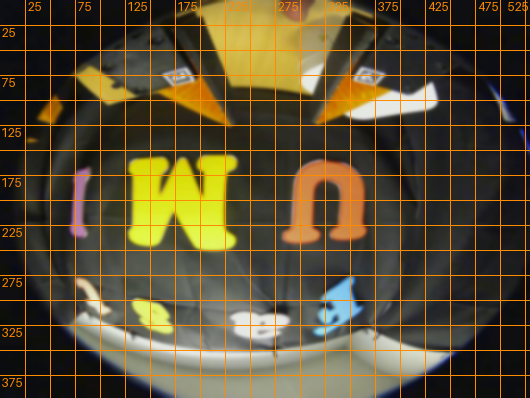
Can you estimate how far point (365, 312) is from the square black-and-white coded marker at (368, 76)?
95.8 centimeters

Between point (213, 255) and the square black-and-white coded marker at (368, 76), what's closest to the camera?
the square black-and-white coded marker at (368, 76)

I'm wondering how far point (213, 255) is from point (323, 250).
34.6 centimeters

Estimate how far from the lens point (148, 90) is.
6.2 centimeters

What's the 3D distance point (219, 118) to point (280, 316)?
71.2 centimeters

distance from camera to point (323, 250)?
53.5 centimeters

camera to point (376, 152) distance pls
53.0 centimeters

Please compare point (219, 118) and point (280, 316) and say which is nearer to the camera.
point (219, 118)

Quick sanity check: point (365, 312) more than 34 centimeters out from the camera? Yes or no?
yes

